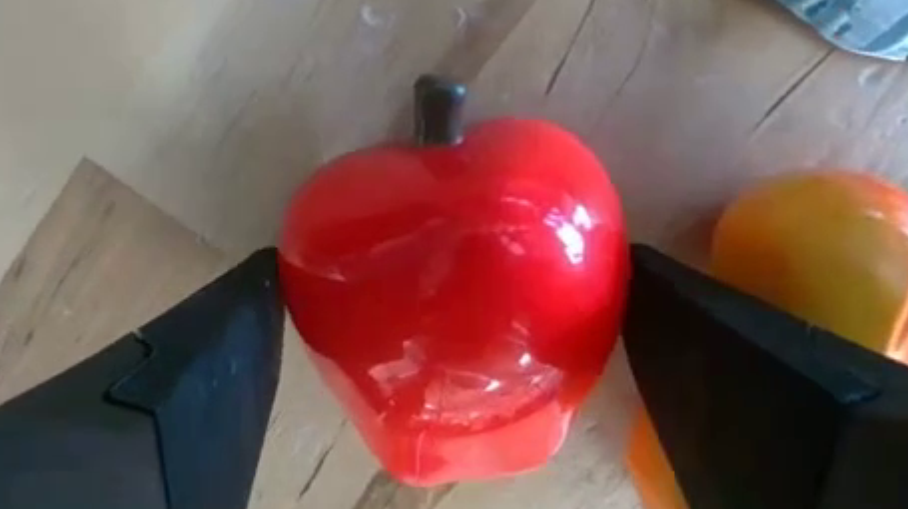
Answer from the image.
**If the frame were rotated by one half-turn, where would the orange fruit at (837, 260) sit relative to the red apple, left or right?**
left

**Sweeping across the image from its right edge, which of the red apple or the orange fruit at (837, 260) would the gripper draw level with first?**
the orange fruit

